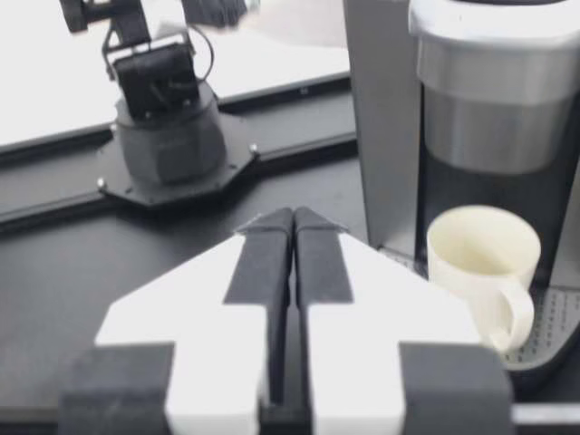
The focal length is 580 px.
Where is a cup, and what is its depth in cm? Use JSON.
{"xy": [484, 249], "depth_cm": 46.4}
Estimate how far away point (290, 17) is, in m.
0.975
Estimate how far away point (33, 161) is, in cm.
82.9
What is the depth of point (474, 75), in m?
0.305
